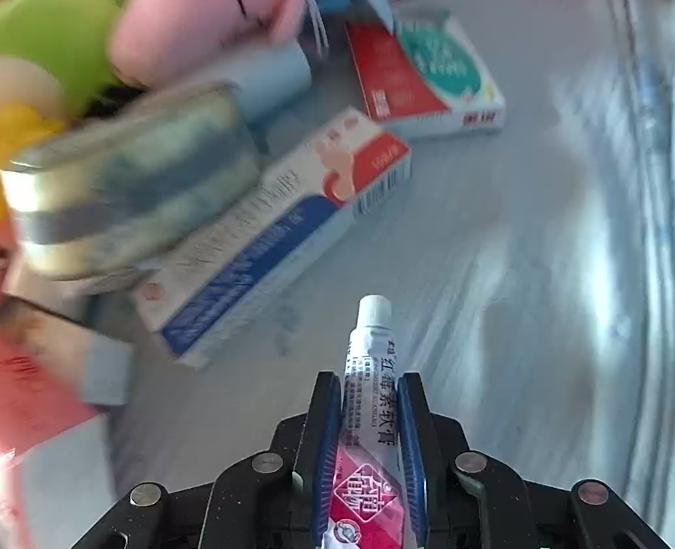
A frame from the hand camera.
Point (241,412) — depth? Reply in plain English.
The camera is separated from point (241,412) by 16 cm.
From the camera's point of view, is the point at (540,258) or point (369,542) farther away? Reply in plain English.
Of point (369,542) and the point at (540,258), the one with the larger depth is the point at (540,258).
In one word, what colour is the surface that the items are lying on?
Grey
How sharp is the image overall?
Somewhat blurry
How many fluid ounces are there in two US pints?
32 fluid ounces
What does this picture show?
A black gripper holds a white and pink tube of ointment above a shiny grey surface, with boxes, a pouch and colourful soft-looking objects nearby.
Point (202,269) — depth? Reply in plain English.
Relative to the camera, point (202,269) sits at a depth of 16 cm.
